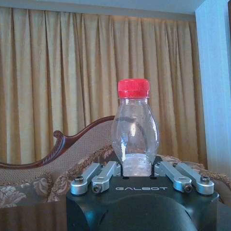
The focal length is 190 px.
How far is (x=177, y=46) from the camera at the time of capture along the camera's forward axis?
2.490 m

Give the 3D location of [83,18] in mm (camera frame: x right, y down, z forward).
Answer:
(-378, -1171, 2292)

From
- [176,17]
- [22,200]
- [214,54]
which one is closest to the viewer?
[22,200]

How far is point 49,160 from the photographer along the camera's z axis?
63.16 inches

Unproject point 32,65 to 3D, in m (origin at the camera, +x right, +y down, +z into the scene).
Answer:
(-0.917, -0.558, 2.135)

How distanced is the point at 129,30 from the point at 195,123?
147.4 cm

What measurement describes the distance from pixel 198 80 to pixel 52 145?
6.579 ft

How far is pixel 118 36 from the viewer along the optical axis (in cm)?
236.1

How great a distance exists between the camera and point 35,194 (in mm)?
1333

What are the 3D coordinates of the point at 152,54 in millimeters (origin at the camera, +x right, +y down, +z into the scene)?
(475, -784, 2404)

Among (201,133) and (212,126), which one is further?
(201,133)

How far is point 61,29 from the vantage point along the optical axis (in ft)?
7.199

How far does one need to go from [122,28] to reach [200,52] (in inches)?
39.23

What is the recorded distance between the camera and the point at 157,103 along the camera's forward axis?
7.797 feet

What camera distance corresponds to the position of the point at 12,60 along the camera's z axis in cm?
210.2

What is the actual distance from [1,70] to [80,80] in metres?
0.832

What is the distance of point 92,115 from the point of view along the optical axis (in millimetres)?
2230

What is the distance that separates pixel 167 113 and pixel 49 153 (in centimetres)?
147.9

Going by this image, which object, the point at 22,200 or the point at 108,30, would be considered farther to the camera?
the point at 108,30

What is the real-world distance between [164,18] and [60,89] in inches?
64.56

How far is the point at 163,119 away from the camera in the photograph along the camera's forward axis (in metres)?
2.388

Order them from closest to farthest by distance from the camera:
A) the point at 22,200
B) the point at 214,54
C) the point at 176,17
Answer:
the point at 22,200
the point at 214,54
the point at 176,17

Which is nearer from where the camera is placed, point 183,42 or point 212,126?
point 212,126
